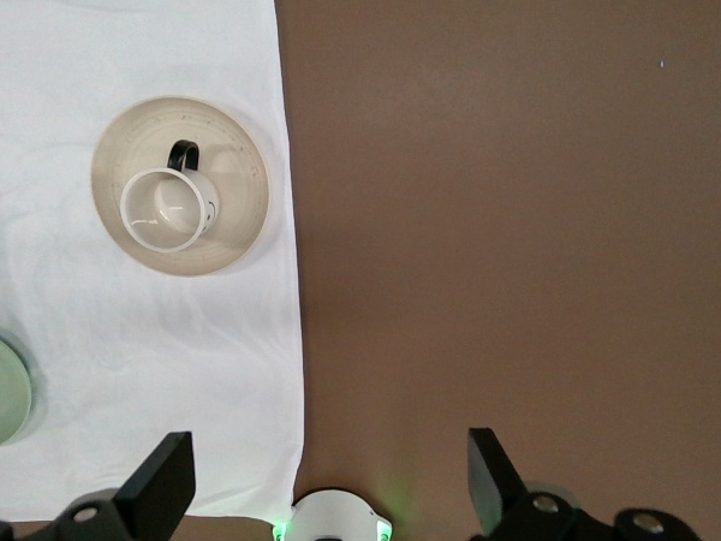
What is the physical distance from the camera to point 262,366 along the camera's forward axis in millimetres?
664

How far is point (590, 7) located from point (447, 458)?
64.3cm

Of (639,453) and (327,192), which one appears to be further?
(639,453)

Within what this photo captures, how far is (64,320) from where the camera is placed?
0.65 m

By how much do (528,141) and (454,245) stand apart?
0.16 m

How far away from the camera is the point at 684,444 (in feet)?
2.31

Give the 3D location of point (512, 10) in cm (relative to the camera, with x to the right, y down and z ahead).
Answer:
(18.5, -31.7, 56.0)

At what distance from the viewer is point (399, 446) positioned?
2.305 ft

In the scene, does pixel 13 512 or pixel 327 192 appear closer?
pixel 327 192

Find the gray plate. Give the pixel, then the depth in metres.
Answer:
[233, 236], 0.611 metres

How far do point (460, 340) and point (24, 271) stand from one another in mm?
608

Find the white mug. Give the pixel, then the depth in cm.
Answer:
[166, 210], 60.3 cm

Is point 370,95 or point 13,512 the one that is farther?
point 13,512

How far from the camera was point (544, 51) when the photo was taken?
0.57m

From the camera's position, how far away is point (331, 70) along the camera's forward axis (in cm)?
57.6

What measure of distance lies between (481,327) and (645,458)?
0.35 metres

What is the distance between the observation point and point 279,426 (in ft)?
2.26

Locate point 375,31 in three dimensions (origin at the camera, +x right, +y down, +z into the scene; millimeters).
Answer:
(18, -292, 565)

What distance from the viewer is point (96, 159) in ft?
1.89
